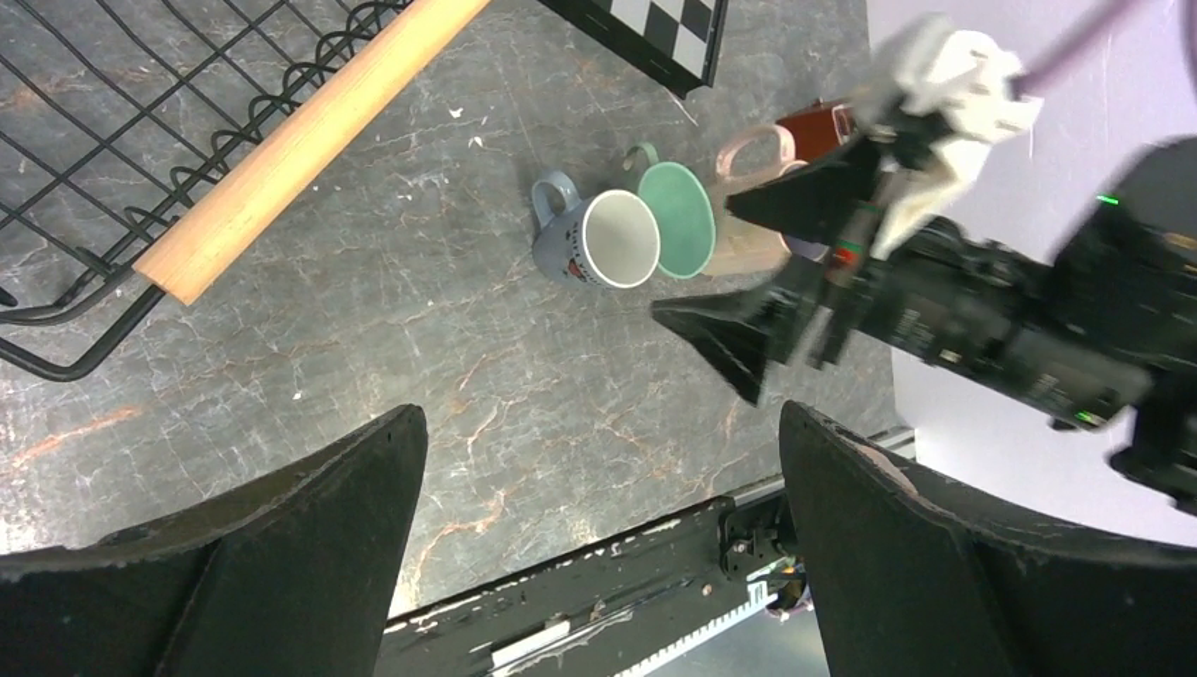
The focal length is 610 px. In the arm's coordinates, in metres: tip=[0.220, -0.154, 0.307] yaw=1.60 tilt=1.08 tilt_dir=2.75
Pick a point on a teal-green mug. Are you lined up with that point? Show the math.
Teal-green mug: pixel (662, 182)
Where the gripper would land if it went straight down: (319, 392)
Offset right in the image ≈ 0.256 m
Offset up in the image ≈ 0.171 m
Image right, in the arm's axes = (cos(yaw), sin(yaw)) = (cos(1.60), sin(1.60)) = (-0.029, 1.000)
Image up, in the arm's axes = (-sin(yaw), cos(yaw)) = (-1.000, -0.029)
Move = offset right × image right + offset up × image up = 0.256 × (-0.029, 1.000) + 0.171 × (-1.000, -0.029) = (-0.178, 0.251) m
Goal = tip + move = (0.220, -0.154) + (-0.178, 0.251) = (0.042, 0.097) m
Length of the move = √((-0.178)² + 0.251²) = 0.308 m
Lined up (within 0.02 m)? 0.308 ≥ 0.02, so no
